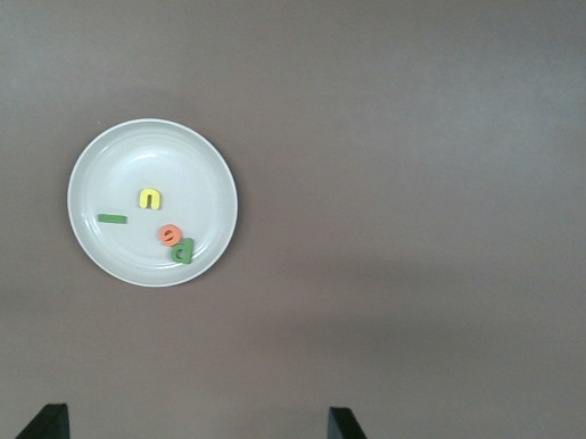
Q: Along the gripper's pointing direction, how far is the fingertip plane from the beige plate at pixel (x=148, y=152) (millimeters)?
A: 375mm.
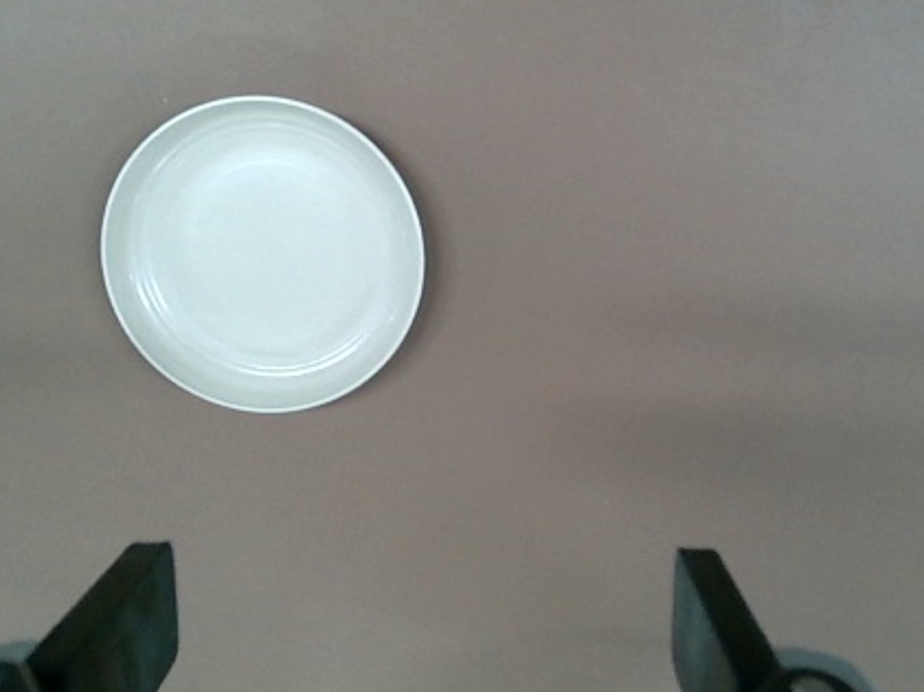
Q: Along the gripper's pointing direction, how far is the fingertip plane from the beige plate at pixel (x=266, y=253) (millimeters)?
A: 383mm.
